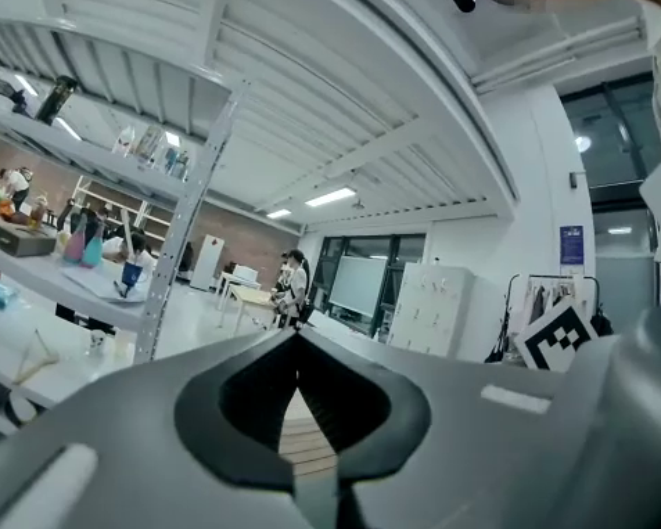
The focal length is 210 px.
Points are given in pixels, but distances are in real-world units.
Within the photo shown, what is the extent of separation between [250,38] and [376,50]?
40.78 inches

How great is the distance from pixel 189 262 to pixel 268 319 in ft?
8.39

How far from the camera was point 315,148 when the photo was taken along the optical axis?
248.1cm

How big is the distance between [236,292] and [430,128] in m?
3.04

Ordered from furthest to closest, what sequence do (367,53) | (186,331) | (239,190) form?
(239,190) > (186,331) > (367,53)

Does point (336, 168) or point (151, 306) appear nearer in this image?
point (151, 306)

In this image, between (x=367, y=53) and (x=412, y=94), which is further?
(x=412, y=94)

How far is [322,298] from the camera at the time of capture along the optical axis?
531.8 cm

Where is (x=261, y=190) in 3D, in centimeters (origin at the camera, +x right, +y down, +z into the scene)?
(-155.6, -166.7, 434.5)

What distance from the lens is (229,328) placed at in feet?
10.74

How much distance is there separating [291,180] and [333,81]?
2.35 meters

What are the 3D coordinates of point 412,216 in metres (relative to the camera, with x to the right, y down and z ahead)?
(1.539, -0.852, 3.776)

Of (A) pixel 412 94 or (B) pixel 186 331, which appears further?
(B) pixel 186 331

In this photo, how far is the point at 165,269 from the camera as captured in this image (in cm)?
48.0

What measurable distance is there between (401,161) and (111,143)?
17.950ft

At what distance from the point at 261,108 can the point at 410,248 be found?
354.9 centimetres

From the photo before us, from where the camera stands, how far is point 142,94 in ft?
1.76

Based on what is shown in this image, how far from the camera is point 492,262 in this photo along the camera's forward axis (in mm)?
2656

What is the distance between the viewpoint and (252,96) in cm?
163.1

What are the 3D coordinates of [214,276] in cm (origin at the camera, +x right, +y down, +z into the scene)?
(-306.8, 39.5, 508.4)

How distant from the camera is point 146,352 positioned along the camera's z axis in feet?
1.53

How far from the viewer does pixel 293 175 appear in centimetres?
336.3

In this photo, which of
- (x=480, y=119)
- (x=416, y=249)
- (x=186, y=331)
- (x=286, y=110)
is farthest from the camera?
(x=416, y=249)
